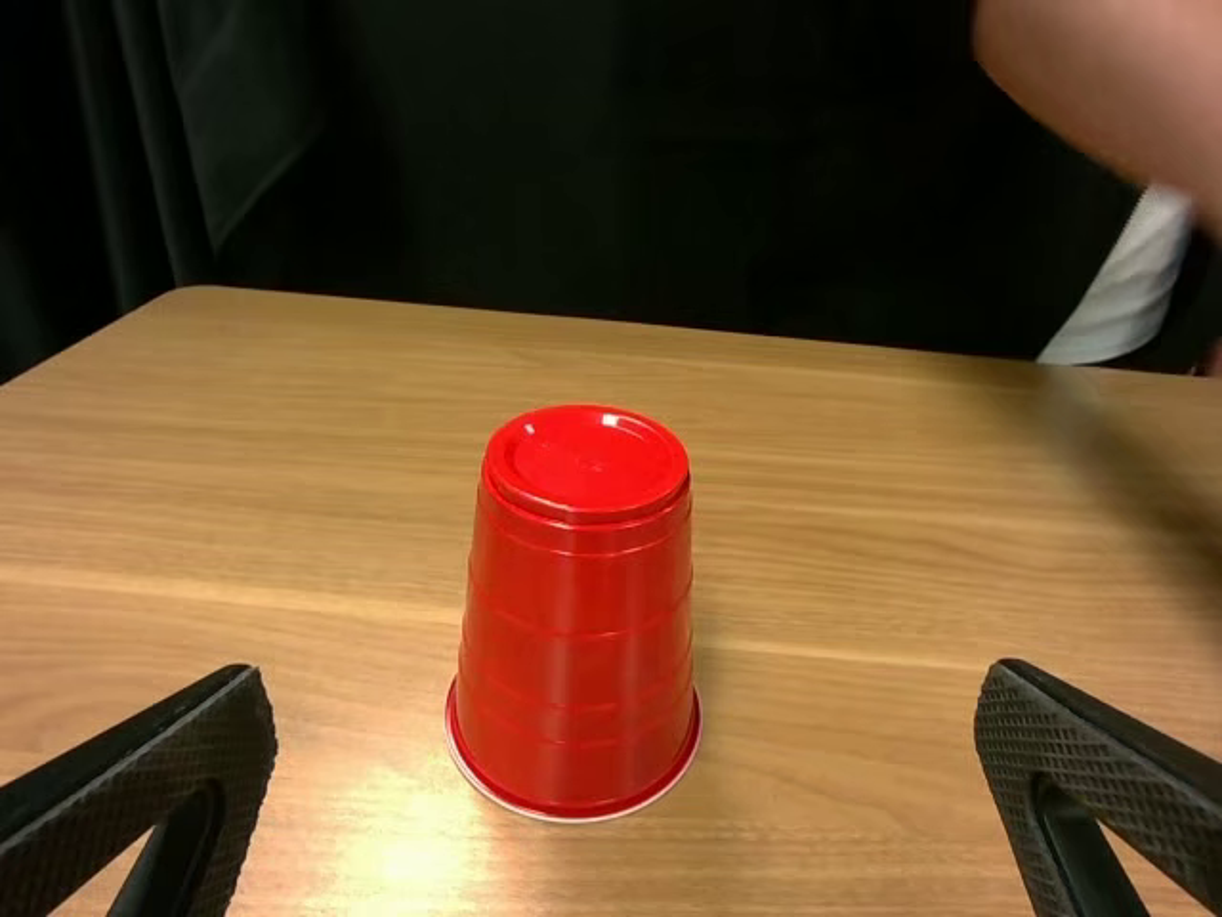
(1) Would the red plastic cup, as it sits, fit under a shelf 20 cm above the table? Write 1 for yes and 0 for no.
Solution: 1
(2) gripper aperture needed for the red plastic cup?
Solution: around 6.9 cm
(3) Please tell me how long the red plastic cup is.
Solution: around 13.6 cm
